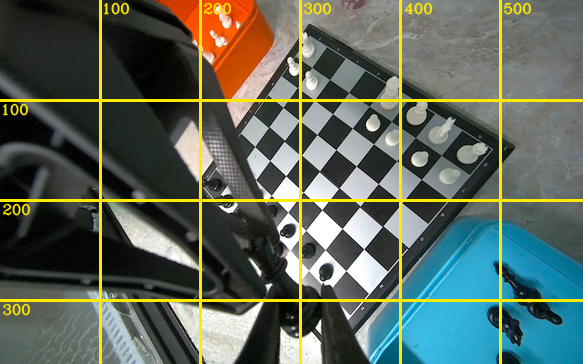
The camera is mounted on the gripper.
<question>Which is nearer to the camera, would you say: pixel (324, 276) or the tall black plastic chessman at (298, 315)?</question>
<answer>The tall black plastic chessman at (298, 315).</answer>
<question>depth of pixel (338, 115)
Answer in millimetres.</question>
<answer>260 millimetres or so.</answer>
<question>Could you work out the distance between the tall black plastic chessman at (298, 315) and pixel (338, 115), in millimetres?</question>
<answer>Straight line: 225 millimetres.</answer>
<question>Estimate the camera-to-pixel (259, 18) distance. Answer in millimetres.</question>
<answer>279 millimetres from the camera.</answer>
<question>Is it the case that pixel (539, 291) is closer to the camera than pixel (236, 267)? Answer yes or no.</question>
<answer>no</answer>
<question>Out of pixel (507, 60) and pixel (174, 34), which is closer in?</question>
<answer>Looks like pixel (174, 34).</answer>
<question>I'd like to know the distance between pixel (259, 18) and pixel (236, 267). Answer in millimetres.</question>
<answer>Best guess: 318 millimetres.</answer>
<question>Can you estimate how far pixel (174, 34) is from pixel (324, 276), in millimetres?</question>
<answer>About 235 millimetres, straight-line.</answer>
